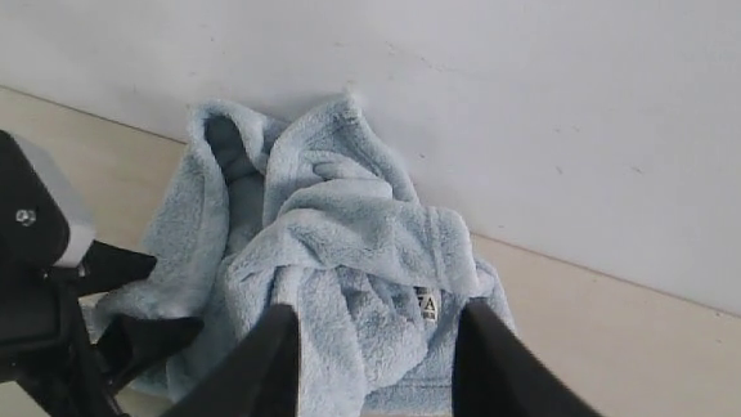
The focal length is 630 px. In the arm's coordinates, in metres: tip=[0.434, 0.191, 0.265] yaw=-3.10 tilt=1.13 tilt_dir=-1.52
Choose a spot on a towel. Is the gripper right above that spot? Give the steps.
Towel: pixel (323, 232)
Spot straight below the gripper: below the picture
Offset right in the picture ≈ -0.031 m
Offset up in the picture ≈ 0.173 m
Picture right, in the arm's axes = (cos(yaw), sin(yaw)) = (cos(-3.10), sin(-3.10)) = (-0.999, -0.042)
Picture up, in the arm's axes = (-sin(yaw), cos(yaw)) = (0.042, -0.999)
Move = offset right · picture right + offset up · picture up = -0.031 · (-0.999, -0.042) + 0.173 · (0.042, -0.999) = (0.038, -0.172) m
Goal = tip + move = (0.434, 0.191) + (0.038, -0.172) = (0.472, 0.019) m
Length of the move = √(0.038² + (-0.172)²) = 0.176 m
Lined up (within 0.02 m)? 0.176 ≥ 0.02, so no
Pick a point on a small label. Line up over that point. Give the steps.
Small label: pixel (425, 304)
Spot straight below the gripper: below the picture
Offset right in the picture ≈ 0.032 m
Offset up in the picture ≈ 0.174 m
Picture right, in the arm's axes = (cos(yaw), sin(yaw)) = (cos(-3.10), sin(-3.10)) = (-0.999, -0.042)
Picture up, in the arm's axes = (-sin(yaw), cos(yaw)) = (0.042, -0.999)
Move = offset right · picture right + offset up · picture up = 0.032 · (-0.999, -0.042) + 0.174 · (0.042, -0.999) = (-0.025, -0.175) m
Goal = tip + move = (0.434, 0.191) + (-0.025, -0.175) = (0.409, 0.016) m
Length of the move = √((-0.025)² + (-0.175)²) = 0.177 m
Lined up before the move (within 0.02 m)? 0.177 ≥ 0.02, so no
